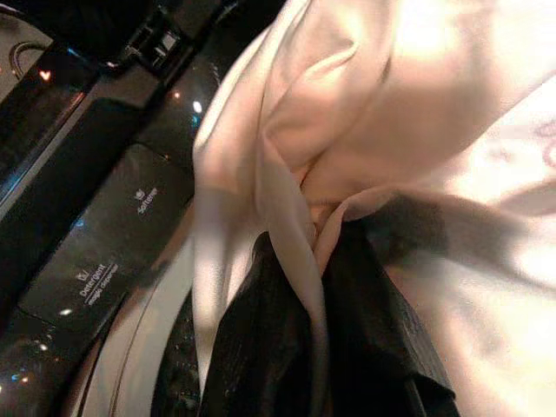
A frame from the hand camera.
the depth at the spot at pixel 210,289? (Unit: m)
0.094 metres
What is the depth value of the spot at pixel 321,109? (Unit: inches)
3.3 inches
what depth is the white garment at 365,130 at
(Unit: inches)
3.4 inches
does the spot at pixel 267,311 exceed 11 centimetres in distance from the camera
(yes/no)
No
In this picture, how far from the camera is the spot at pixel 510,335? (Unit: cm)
7.5 centimetres
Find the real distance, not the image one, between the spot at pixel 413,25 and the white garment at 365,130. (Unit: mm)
28 millimetres
